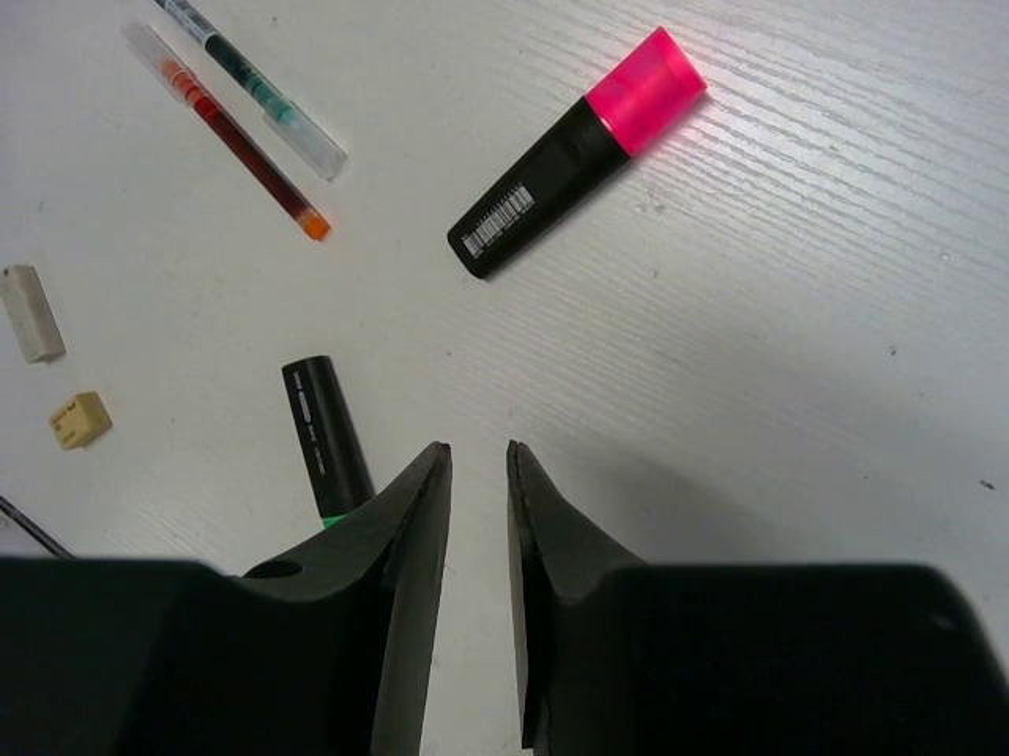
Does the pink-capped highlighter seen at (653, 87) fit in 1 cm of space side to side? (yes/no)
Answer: No.
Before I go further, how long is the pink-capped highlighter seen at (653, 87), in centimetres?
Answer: 10.4 cm.
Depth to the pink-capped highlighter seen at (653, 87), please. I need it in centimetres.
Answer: 20.1 cm.
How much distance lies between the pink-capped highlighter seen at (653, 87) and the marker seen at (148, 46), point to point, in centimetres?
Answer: 24.8 cm.
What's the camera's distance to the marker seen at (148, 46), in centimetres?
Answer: 29.4 cm.
